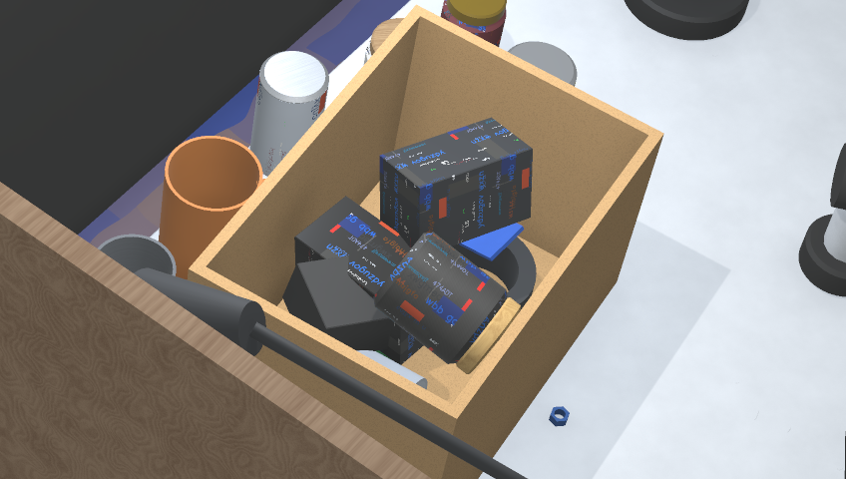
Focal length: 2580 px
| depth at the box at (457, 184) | 2.2m. |
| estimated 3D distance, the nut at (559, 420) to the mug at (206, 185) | 0.4m. |
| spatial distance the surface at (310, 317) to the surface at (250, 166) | 0.2m. |
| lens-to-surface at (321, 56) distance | 3.4m. |
